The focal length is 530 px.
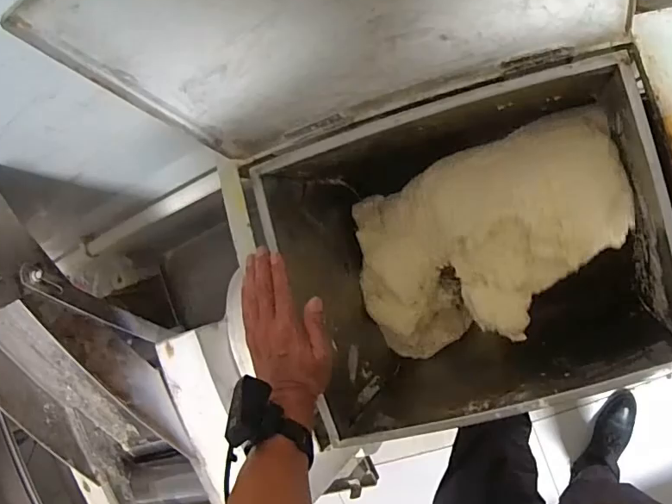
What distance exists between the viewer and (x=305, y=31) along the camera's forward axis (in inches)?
15.23

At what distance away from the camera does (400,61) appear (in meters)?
0.444

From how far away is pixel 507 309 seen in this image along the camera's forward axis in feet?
2.029

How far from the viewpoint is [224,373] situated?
2.054 ft

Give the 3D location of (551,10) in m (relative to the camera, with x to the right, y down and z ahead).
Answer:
(0.169, -0.204, 0.382)

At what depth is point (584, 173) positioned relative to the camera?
1.739ft

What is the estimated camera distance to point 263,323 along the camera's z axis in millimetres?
542

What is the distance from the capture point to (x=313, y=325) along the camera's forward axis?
0.537m

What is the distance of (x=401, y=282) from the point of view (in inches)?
26.61

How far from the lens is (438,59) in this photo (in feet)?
1.472

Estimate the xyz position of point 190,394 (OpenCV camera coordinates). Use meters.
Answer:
(-0.183, 0.167, 0.609)
